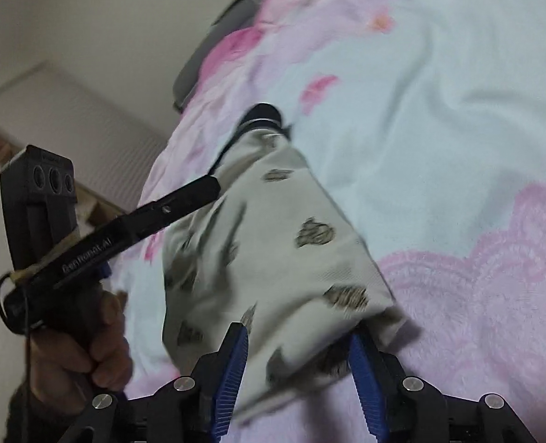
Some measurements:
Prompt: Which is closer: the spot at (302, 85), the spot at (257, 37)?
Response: The spot at (302, 85)

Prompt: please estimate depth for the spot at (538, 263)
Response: 6.7 centimeters

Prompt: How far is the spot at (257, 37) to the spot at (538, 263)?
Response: 112.8 centimeters

